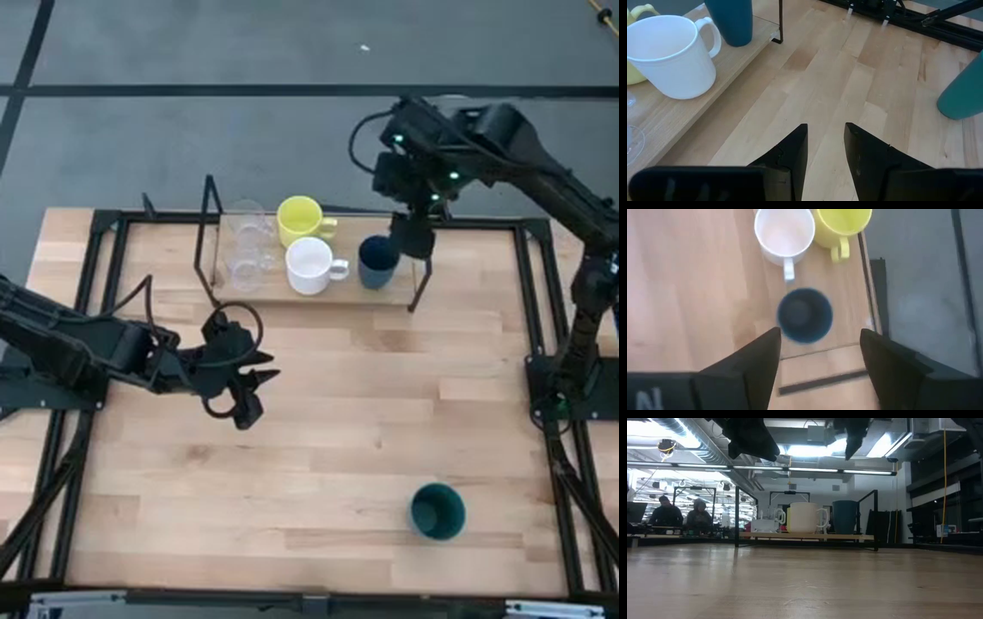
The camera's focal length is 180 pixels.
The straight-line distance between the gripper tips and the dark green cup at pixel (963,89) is 33 cm.
